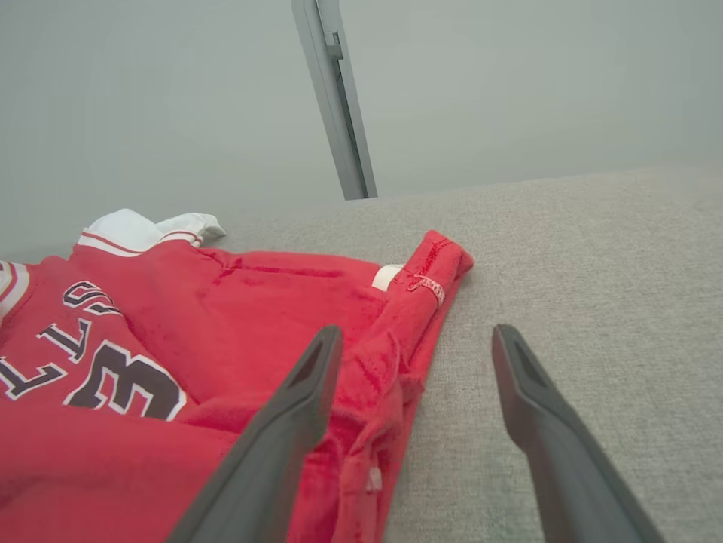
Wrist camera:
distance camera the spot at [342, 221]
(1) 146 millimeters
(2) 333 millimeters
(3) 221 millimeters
2

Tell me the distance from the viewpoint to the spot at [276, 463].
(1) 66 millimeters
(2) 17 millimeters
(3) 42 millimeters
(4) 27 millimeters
1

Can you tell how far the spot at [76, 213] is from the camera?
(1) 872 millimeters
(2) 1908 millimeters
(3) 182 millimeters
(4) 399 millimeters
1

